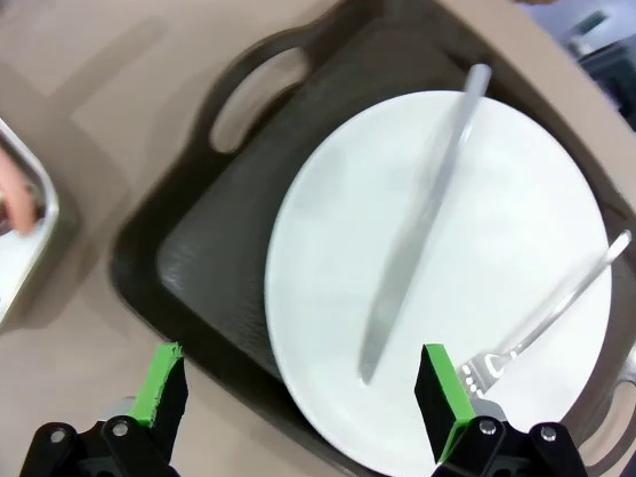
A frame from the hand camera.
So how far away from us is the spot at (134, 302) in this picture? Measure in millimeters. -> 215
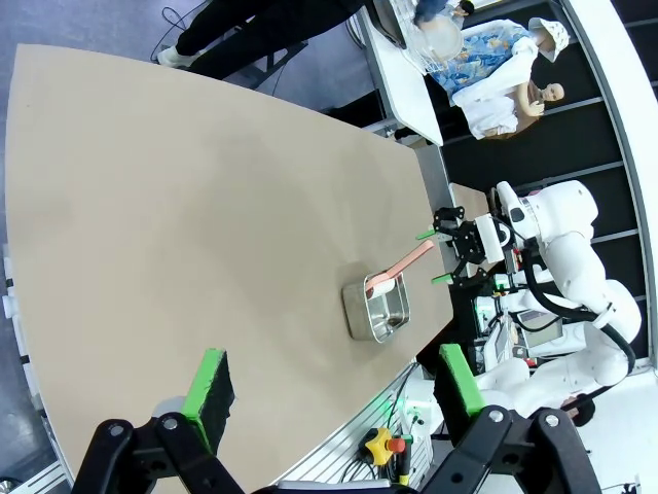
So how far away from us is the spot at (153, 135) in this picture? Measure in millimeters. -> 414
